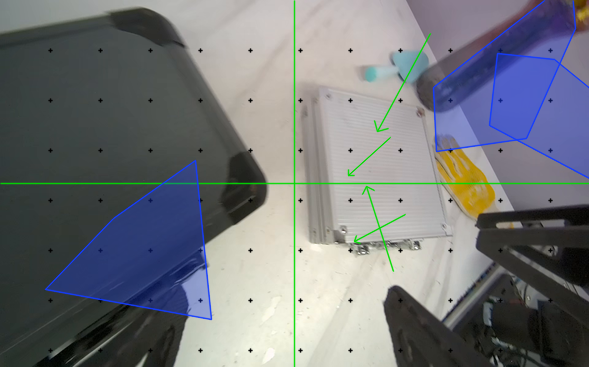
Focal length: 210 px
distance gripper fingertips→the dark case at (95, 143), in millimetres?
Roughly 177 mm
